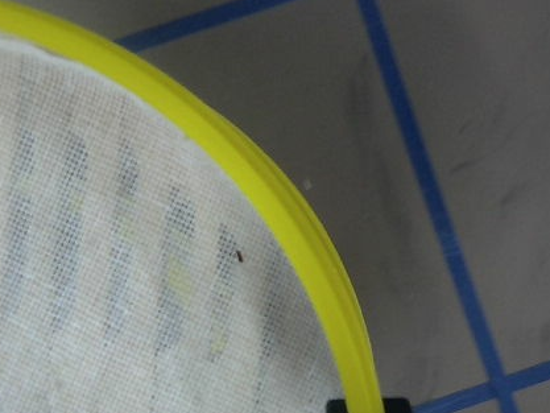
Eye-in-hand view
(1) Compute the depth of the point at (x=534, y=250) in camera coordinates.
1: 57.7 centimetres
2: 105.5 centimetres
3: 31.6 centimetres
Solution: 3: 31.6 centimetres
(2) Looking at this photo, is the point at (x=513, y=70) or the point at (x=62, y=395) farther from where the picture was taken?
1: the point at (x=62, y=395)
2: the point at (x=513, y=70)
Solution: 2: the point at (x=513, y=70)
(3) What's the camera's distance to the point at (x=86, y=247)?
1: 28.7 centimetres
2: 17.6 centimetres
Solution: 2: 17.6 centimetres
(4) Work out whether the point at (x=355, y=118) or the point at (x=4, y=239) is the more distant one.
1: the point at (x=355, y=118)
2: the point at (x=4, y=239)
Solution: 1: the point at (x=355, y=118)
